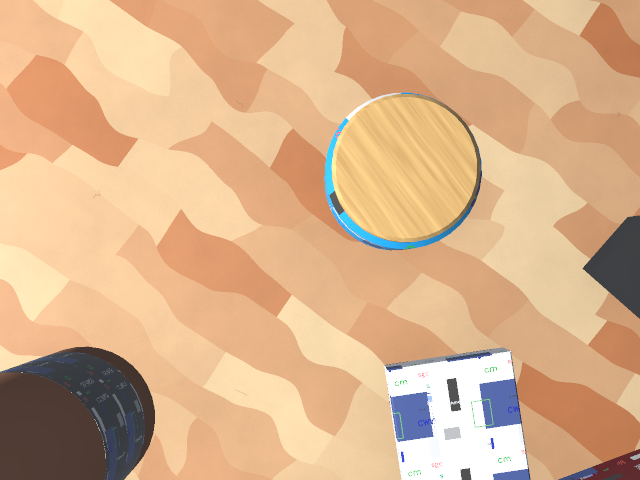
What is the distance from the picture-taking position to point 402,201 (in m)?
0.571

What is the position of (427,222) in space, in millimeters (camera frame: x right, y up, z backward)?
(56, 9, -571)

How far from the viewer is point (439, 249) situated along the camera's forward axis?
2.228 feet

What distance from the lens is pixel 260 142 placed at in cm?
68.0

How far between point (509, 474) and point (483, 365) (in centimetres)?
6.6

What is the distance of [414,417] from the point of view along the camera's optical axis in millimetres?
647

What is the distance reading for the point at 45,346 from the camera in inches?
26.70

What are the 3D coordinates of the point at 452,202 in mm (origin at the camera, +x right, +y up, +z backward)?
(69, 20, -571)

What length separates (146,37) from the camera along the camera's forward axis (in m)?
0.682

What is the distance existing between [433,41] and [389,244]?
160 mm

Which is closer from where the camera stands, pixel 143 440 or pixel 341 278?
pixel 143 440

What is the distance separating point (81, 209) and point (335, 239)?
0.159m

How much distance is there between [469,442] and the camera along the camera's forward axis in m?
0.647

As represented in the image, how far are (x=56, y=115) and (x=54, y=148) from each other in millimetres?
21

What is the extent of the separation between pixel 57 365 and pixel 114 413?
3.9 centimetres

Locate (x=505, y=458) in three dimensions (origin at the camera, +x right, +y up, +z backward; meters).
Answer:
(0.110, -0.129, -0.647)

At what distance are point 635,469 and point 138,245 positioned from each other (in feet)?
1.072

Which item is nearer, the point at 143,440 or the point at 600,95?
the point at 143,440

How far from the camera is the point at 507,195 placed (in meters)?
0.680

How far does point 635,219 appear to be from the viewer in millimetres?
655
